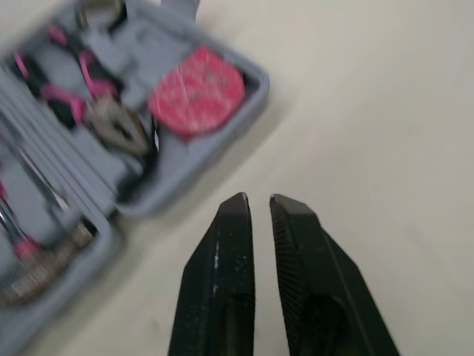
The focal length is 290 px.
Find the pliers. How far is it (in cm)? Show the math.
Pixel: (117, 126)
Edges: (62, 122), (111, 75)
Size in pixels = sqrt((111 - 62)^2 + (122 - 75)^2) = 68 px
Physical size: about 4.6 cm
Distance = focal length * physical size / size in pixels = 290 * 4.6 / 68 = 19.6 cm
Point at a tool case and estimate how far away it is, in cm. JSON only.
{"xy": [102, 182], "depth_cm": 16.8}
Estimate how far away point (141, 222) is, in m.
0.167
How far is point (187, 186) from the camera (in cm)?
17.0
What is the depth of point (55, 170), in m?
0.174
